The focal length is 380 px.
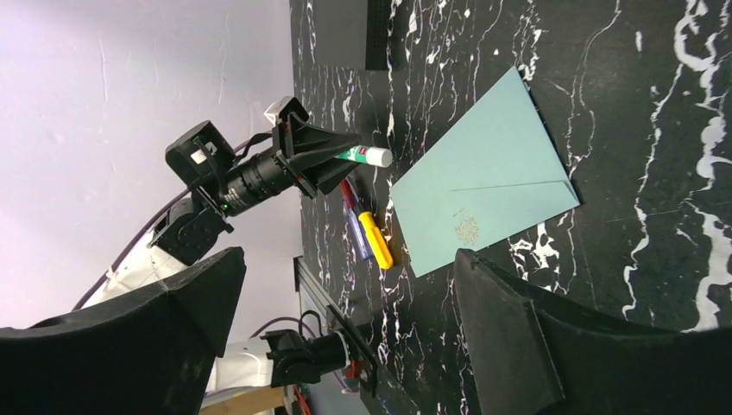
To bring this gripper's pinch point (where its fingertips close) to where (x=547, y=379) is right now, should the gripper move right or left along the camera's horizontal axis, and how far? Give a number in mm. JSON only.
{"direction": "right", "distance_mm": 44}

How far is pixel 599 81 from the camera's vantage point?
219mm

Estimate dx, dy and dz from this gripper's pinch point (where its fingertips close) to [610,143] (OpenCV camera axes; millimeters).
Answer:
(151, -58, 69)

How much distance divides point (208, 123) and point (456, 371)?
0.391 meters

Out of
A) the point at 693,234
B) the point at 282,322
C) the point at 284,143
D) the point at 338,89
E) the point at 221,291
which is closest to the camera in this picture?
the point at 221,291

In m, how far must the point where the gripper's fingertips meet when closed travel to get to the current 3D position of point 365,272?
0.417

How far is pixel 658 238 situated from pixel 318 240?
1.979 ft

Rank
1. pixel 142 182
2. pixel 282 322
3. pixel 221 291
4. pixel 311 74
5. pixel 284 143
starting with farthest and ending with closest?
pixel 282 322, pixel 142 182, pixel 311 74, pixel 284 143, pixel 221 291

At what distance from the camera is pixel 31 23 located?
0.585 m

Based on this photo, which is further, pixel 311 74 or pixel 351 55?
pixel 311 74

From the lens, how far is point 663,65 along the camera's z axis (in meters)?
0.189

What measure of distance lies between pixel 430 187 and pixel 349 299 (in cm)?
32.8

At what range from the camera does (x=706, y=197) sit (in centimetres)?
18.1

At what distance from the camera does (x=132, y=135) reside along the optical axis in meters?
0.687

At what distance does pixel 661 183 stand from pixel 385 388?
18.69 inches

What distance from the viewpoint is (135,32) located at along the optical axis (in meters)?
0.646

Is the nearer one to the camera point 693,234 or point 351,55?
point 693,234

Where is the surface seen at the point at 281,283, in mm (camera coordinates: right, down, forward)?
(-208, 176, 919)

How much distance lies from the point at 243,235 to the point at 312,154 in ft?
1.594

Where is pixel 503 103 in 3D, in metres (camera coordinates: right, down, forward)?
(0.104, -0.082, 0.282)

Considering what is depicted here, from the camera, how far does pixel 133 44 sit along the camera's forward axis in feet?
2.128

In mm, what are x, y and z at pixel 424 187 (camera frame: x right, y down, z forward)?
(60, -25, 391)

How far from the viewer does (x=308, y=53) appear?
0.648 meters

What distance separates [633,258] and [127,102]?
775mm

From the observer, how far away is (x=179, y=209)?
464 mm

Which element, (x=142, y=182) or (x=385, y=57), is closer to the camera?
(x=385, y=57)

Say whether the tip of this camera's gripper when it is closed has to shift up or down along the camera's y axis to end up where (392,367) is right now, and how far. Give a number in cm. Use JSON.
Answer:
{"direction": "down", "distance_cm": 20.2}
